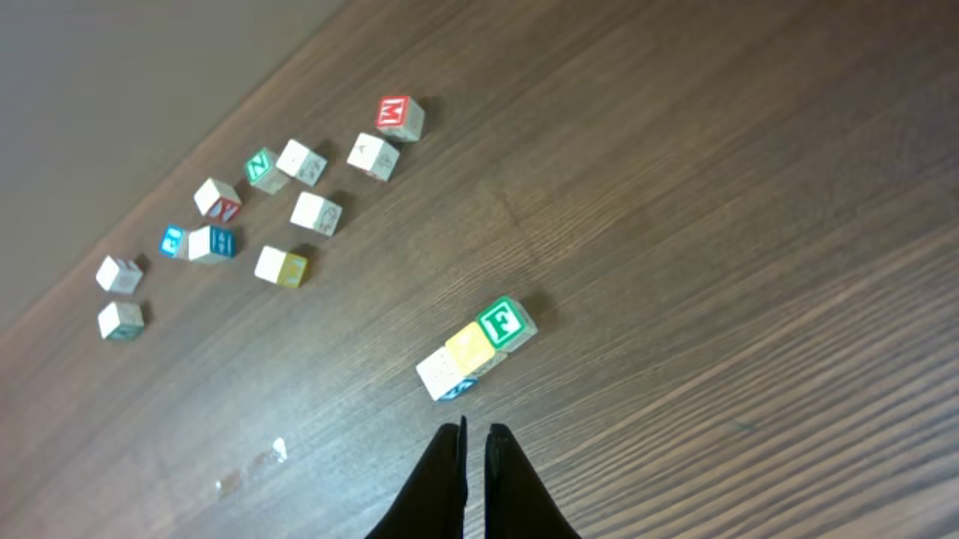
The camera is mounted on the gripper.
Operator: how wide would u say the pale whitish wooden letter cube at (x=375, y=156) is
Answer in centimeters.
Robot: ~4.0 centimeters
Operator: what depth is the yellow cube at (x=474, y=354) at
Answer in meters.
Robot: ~0.351 meters
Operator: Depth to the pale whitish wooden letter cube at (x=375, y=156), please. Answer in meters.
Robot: ~0.431 meters
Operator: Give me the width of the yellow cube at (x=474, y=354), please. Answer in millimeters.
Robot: ~29 millimeters
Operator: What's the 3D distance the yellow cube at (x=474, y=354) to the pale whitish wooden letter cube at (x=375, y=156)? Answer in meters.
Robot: ~0.200 meters
